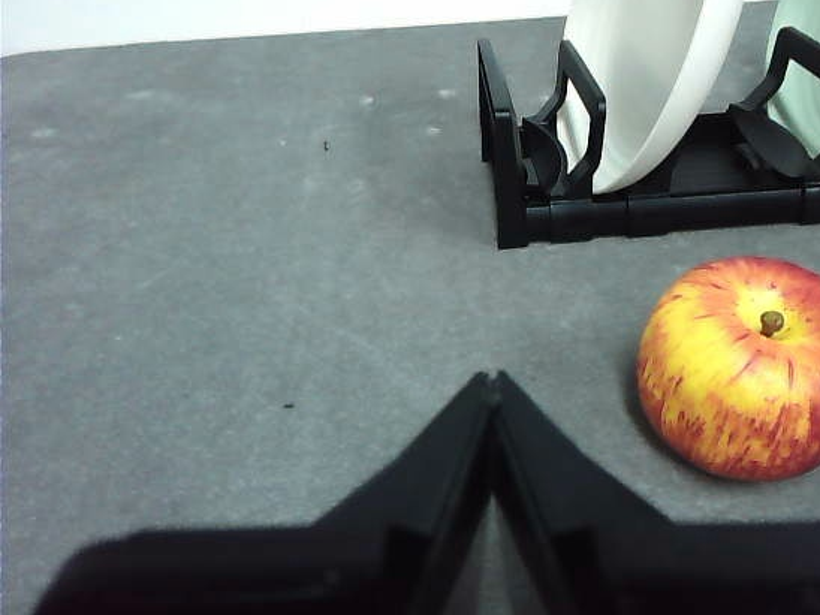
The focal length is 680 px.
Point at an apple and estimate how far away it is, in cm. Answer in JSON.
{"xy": [759, 365], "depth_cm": 20.8}
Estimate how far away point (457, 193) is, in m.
0.418
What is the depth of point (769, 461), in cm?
21.6
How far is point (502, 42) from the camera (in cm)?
65.3
